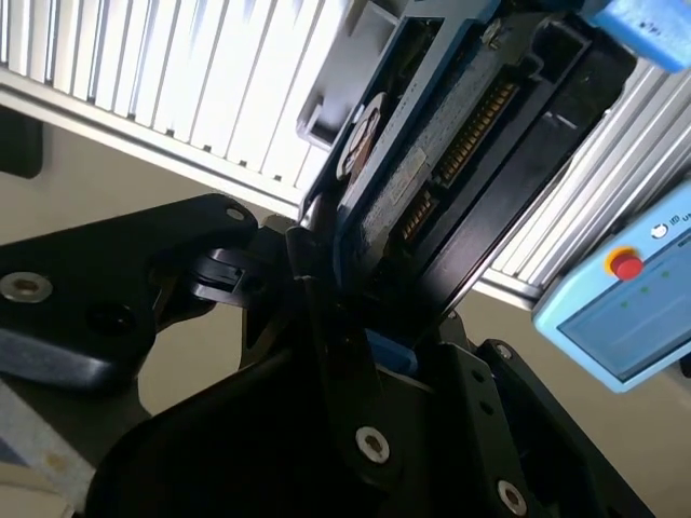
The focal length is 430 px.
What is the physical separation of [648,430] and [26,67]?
2.495 meters

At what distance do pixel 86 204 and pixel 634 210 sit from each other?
1.440m

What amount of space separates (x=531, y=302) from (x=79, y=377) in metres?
0.566

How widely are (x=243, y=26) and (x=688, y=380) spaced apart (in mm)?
1103

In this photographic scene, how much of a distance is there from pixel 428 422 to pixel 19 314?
74 mm

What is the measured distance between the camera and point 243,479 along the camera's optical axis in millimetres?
61

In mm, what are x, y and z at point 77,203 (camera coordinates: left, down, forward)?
(845, -169, 1345)

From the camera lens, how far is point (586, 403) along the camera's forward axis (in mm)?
1838

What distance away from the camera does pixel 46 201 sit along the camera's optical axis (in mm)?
1343

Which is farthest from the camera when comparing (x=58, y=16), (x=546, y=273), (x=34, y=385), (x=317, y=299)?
(x=546, y=273)

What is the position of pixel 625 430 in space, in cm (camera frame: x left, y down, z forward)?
(-129.3, 79.5, 193.9)

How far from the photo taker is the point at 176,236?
9.3cm

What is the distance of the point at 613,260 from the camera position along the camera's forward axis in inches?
18.52

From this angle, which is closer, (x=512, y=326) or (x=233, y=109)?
(x=233, y=109)

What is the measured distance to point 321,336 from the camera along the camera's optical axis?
84 millimetres

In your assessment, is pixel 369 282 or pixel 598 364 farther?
pixel 598 364

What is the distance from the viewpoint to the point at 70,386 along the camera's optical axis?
0.205 feet

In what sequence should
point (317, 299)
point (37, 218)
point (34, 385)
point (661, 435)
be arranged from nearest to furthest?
point (34, 385) < point (317, 299) < point (37, 218) < point (661, 435)

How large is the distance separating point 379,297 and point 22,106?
1.626 ft

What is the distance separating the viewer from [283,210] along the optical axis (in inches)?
19.31

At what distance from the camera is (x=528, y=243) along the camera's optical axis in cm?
51.0

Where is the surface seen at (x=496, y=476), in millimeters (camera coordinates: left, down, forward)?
(-26, 37, 71)

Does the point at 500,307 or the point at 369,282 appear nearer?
the point at 369,282
